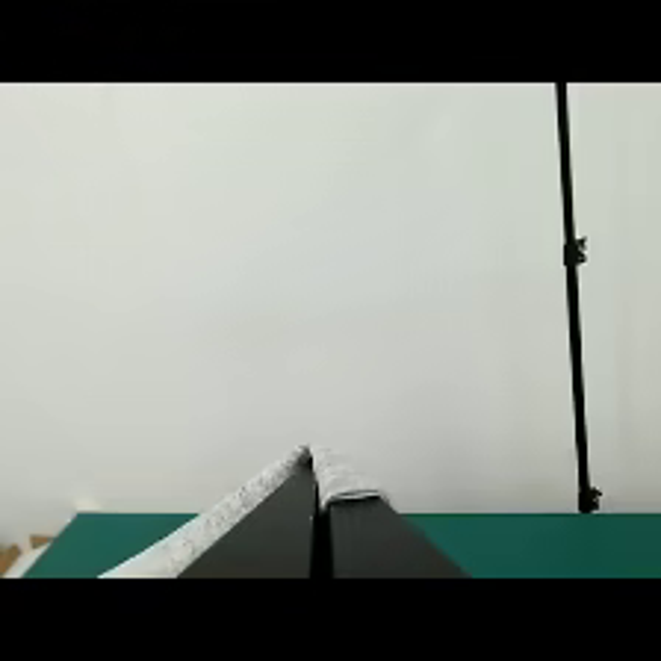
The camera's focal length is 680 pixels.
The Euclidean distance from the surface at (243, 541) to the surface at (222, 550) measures 0.3 in.
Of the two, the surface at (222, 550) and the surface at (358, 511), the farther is the surface at (358, 511).
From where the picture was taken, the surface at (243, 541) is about 5.7 in away.
